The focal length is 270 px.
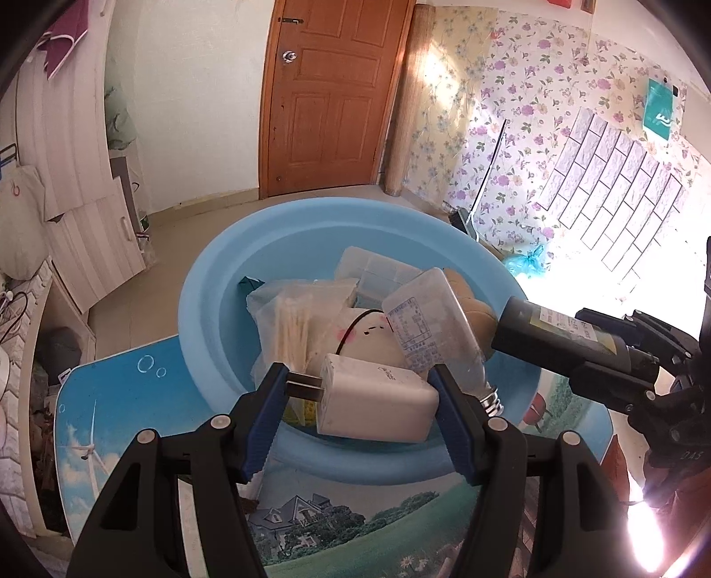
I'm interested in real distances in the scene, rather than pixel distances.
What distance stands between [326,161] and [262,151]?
1.461 ft

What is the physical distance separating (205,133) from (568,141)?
179.3 centimetres

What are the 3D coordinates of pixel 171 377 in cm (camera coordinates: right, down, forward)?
(-16.7, 7.2, 19.6)

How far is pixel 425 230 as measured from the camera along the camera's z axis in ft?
0.88

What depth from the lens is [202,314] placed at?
0.481 ft

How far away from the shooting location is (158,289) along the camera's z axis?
93.4cm

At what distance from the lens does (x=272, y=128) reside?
49.97 inches

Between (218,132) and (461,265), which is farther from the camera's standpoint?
(218,132)

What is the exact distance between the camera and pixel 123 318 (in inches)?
31.29

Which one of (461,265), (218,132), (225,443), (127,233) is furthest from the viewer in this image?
(218,132)

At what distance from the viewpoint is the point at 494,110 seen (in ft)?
3.52

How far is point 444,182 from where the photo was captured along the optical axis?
155.0 cm

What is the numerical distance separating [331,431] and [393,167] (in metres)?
1.93

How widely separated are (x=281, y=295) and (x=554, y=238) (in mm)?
1399

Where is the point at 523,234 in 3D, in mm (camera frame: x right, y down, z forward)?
(872, -334, 1221)

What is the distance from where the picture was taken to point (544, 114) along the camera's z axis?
2.813 ft

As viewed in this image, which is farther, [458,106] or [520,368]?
[458,106]

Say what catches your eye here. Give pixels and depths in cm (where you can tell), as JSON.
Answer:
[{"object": "clear box", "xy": [378, 271]}, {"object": "clear bottle", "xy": [431, 329]}, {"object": "blue basin", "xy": [213, 284], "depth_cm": 17.2}, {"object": "printed table mat", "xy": [111, 400]}, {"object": "white charger", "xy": [376, 407], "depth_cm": 9.6}]
